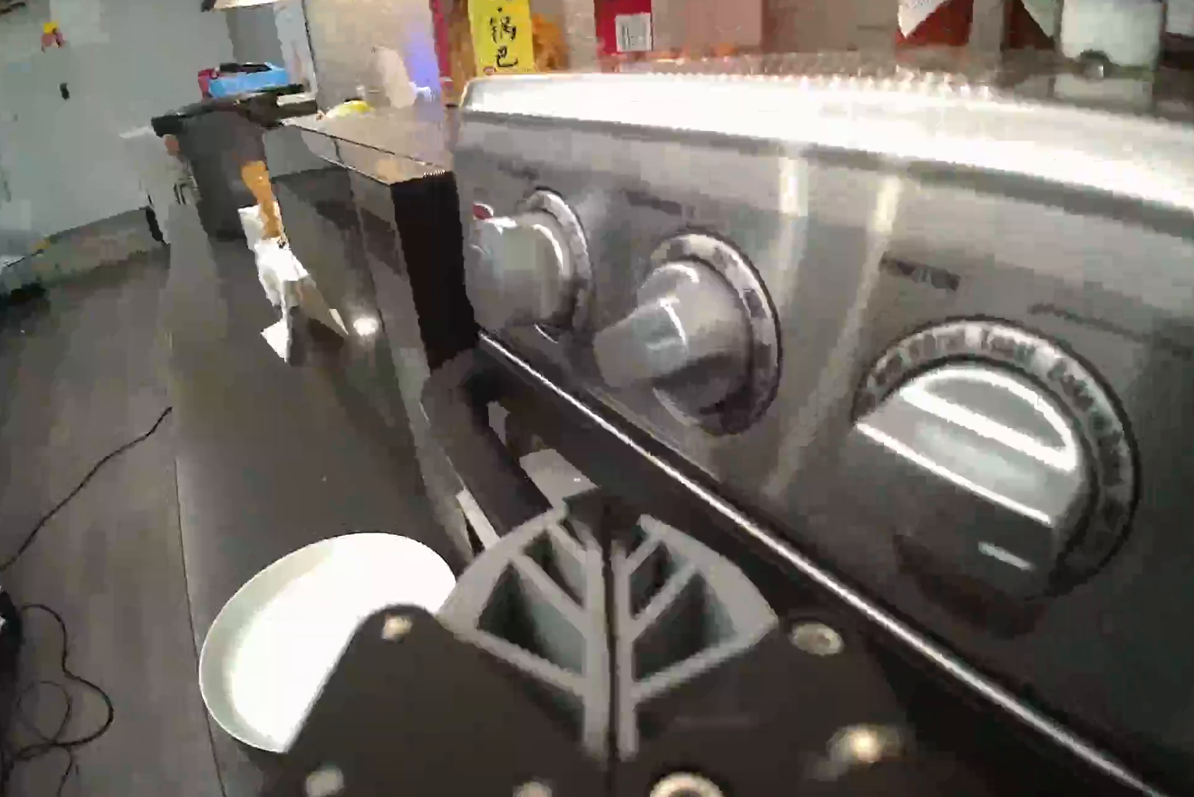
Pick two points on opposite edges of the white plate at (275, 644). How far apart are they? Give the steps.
True size ≈ 18.0 cm
Edges: (213, 716), (404, 537)
Size in the image = √((404 − 213)² + (716 − 537)²) = 262 px
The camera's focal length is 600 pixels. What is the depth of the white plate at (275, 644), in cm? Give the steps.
Depth = focal length × true size ÷ size in the image = 600 × 18.0 ÷ 262 = 41.2 cm
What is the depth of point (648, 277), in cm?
14.7
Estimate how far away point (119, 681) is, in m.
1.231
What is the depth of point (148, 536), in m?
1.703
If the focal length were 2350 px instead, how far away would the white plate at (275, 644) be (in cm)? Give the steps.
Depth = focal length × true size ÷ size in the image = 2350 × 18.0 ÷ 262 = 161.5 cm
